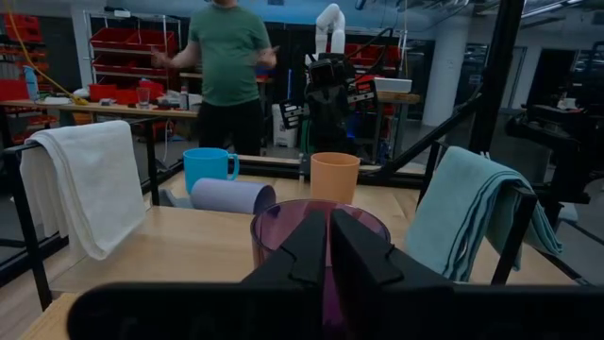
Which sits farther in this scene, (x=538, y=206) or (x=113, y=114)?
(x=113, y=114)

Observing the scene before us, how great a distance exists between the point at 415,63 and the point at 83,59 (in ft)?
17.526

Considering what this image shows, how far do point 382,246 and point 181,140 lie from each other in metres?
4.502

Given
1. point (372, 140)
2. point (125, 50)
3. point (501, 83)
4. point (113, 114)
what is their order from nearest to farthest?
1. point (501, 83)
2. point (113, 114)
3. point (372, 140)
4. point (125, 50)

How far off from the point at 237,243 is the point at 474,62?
5622 millimetres

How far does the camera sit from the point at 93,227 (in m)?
0.299

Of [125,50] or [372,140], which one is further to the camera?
[125,50]

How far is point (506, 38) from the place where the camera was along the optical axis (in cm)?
63.5

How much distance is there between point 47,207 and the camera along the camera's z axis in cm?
28.7

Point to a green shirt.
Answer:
[226, 70]

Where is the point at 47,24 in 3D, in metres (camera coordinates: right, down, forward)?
(-3.714, -2.155, 4.380)

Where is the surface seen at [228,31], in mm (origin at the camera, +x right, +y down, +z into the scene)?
(-359, -673, 1449)

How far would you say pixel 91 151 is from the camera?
0.307 m

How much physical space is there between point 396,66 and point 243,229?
493.7 cm

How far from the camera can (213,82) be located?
1.503m

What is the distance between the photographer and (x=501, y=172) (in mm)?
254

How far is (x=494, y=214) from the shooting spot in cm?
27.2

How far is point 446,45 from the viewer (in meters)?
4.813
